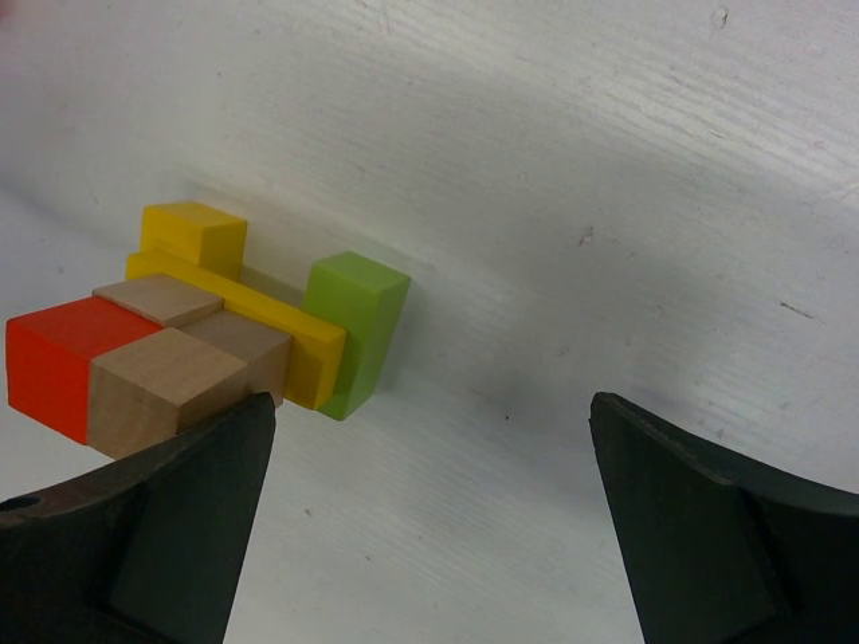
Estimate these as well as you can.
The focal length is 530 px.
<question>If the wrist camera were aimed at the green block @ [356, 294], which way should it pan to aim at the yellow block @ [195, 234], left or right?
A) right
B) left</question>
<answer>B</answer>
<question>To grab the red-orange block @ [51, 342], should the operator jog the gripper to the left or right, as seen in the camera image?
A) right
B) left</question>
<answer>B</answer>
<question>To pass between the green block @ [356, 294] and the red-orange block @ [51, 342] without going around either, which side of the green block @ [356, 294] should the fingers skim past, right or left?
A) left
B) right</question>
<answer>A</answer>
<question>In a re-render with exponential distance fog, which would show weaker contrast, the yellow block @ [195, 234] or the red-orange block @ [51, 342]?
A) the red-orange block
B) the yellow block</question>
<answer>B</answer>
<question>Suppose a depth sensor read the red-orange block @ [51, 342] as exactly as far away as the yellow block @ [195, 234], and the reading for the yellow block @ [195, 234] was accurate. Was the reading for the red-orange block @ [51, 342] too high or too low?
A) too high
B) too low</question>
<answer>A</answer>
